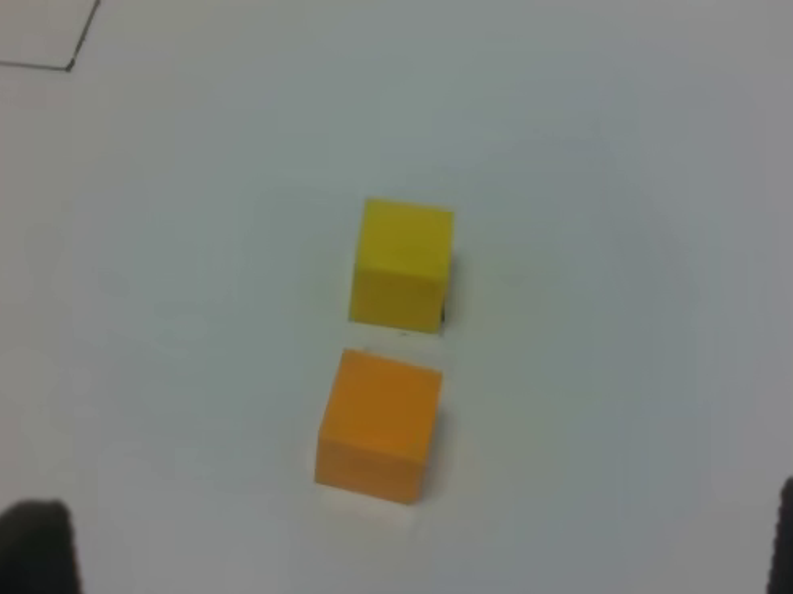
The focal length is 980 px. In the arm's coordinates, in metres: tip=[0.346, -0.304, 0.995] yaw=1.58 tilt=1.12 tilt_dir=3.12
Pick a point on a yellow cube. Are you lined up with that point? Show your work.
Yellow cube: pixel (402, 260)
Where the gripper would land if lowered vertically: below the image
Error right in the image ~ 0.025 m
Error up in the image ~ 0.224 m
Image right, in the arm's axes = (cos(yaw), sin(yaw)) = (cos(1.58), sin(1.58)) = (-0.009, 1.000)
Image up, in the arm's axes = (-sin(yaw), cos(yaw)) = (-1.000, -0.009)
Move = error right * image right + error up * image up = 0.025 * (-0.009, 1.000) + 0.224 * (-1.000, -0.009) = (-0.224, 0.023) m
Goal = tip + move = (0.346, -0.304) + (-0.224, 0.023) = (0.122, -0.281) m
Length of the move = sqrt((-0.224)**2 + 0.023**2) = 0.225 m
Lined up (within 0.02 m)? 0.225 >= 0.02, so no
